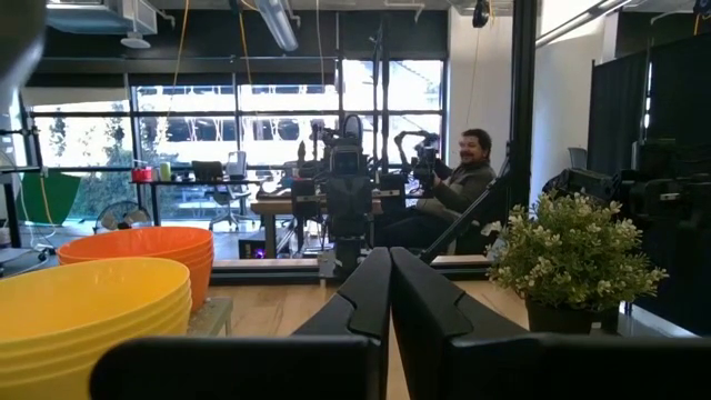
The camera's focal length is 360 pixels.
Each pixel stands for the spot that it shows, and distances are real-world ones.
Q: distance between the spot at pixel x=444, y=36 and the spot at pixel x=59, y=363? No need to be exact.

I'd say 4.5 metres.

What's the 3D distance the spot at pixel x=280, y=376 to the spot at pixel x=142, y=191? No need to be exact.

About 4.5 metres apart.

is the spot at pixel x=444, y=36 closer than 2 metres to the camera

no

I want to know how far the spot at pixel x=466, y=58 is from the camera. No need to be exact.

That's 4.0 metres.

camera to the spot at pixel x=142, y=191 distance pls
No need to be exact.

I'd say 3.9 metres.

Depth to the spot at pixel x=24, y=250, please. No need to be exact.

3.3 metres from the camera.

